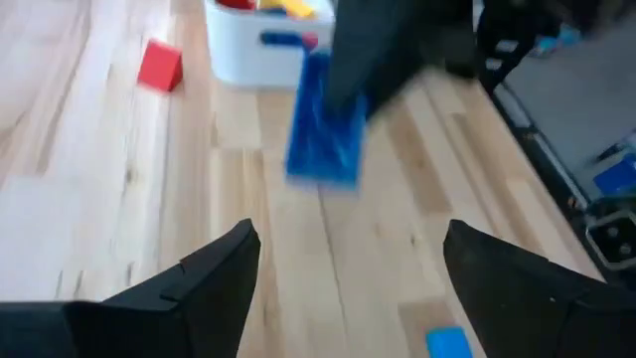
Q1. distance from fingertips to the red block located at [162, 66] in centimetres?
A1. 26.4cm

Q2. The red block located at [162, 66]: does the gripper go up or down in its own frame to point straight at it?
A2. up

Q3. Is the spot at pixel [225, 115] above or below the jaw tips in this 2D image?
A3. above

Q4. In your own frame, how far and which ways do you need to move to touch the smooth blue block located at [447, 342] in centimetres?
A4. 7.7cm right, 12.3cm down and 7.2cm forward

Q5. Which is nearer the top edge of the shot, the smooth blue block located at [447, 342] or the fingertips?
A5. the fingertips

